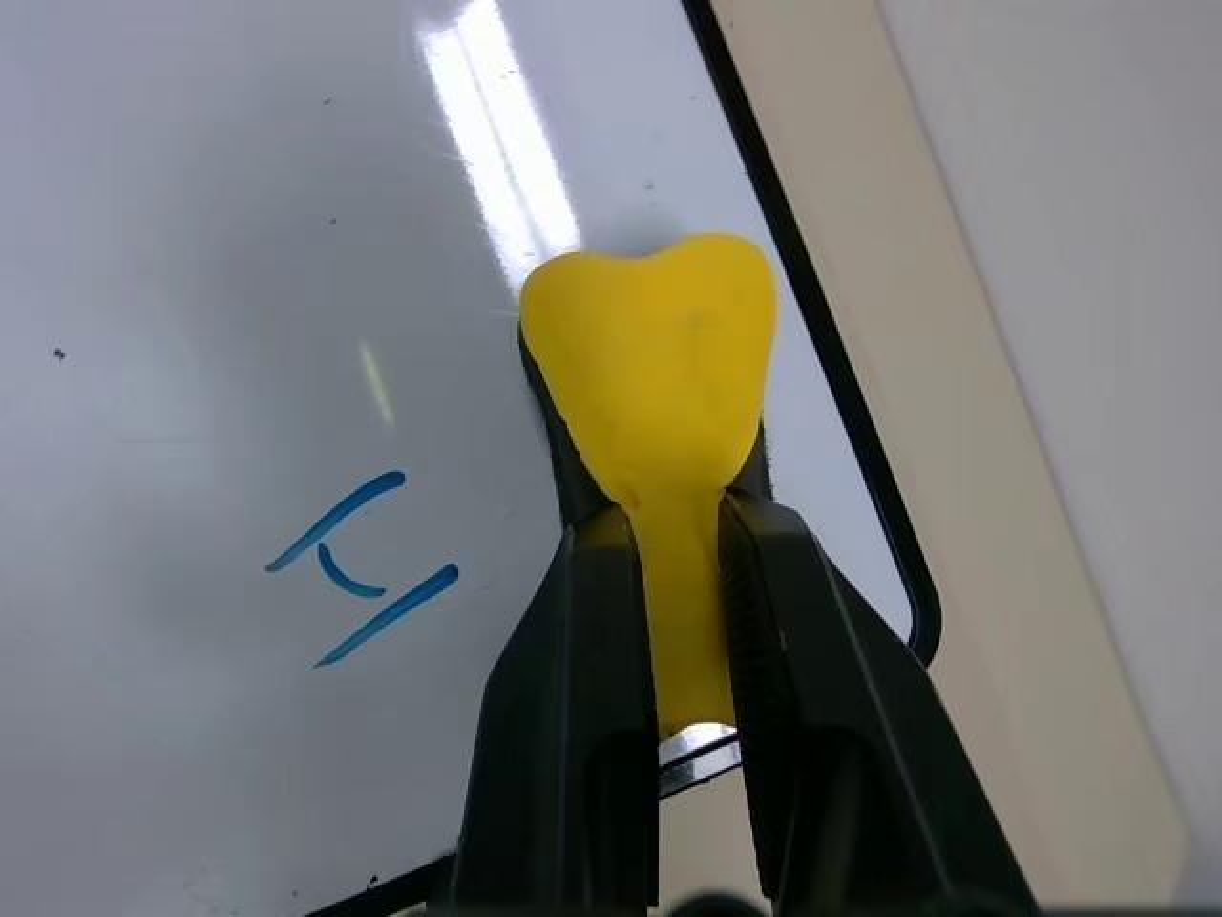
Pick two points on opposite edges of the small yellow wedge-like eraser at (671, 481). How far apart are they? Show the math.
Real size: about 6.3 cm
Opposite edges: (641, 259), (705, 721)
Size in pixels = sqrt((705 - 641)^2 + (721 - 259)^2) = 466 px
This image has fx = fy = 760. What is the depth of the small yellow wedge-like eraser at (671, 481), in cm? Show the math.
Depth = focal length * real size / size in pixels = 760 * 6.3 / 466 = 10.3 cm
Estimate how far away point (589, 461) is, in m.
0.10
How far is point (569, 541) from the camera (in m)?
0.08
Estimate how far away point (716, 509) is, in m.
0.10
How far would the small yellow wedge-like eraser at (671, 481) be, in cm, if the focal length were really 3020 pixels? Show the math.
Depth = focal length * real size / size in pixels = 3020 * 6.3 / 466 = 40.8 cm
